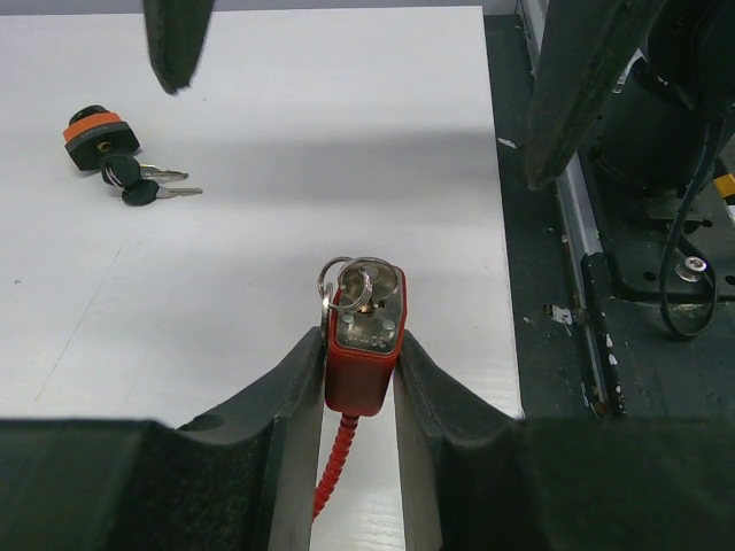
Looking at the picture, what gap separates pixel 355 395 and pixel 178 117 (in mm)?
331

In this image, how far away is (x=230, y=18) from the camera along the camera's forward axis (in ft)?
1.52

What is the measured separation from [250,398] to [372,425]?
4.98 inches

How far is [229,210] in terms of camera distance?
293 millimetres

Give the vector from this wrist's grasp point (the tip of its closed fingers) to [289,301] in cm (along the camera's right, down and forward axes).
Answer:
(-4.1, -0.8, 9.9)

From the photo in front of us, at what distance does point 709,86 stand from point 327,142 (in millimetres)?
226

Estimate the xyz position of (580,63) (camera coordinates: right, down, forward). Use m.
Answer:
(0.044, -0.046, 0.093)

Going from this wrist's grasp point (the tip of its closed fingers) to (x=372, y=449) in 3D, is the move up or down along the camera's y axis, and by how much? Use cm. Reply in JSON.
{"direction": "down", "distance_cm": 5.6}

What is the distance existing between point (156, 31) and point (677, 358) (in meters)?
0.24

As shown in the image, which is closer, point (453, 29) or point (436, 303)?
point (436, 303)

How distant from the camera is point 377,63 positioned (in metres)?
0.39

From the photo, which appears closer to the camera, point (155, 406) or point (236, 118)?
point (155, 406)

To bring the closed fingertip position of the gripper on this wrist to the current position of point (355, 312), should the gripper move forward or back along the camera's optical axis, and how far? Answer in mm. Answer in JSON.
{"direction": "back", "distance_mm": 37}

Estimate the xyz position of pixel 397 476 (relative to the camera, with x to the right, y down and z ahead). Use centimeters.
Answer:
(1.2, 8.3, 19.0)

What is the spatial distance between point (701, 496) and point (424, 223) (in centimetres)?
25.1

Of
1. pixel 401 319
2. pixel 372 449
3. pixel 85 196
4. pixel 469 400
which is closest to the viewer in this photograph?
pixel 469 400

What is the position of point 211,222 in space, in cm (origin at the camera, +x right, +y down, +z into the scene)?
(-10.2, -3.9, 28.8)

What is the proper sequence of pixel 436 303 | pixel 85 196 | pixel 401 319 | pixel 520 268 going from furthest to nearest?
pixel 85 196, pixel 520 268, pixel 436 303, pixel 401 319

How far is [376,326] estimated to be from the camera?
11.1 cm

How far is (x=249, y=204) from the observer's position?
296mm

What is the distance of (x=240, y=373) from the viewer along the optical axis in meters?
0.22

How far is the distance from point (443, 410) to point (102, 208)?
30.5 centimetres

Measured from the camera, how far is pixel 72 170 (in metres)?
0.33

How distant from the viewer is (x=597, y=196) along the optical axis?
269 millimetres

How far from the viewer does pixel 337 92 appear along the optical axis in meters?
0.37

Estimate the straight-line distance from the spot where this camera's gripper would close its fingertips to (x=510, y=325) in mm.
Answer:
112

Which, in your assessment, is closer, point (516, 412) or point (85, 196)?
point (516, 412)
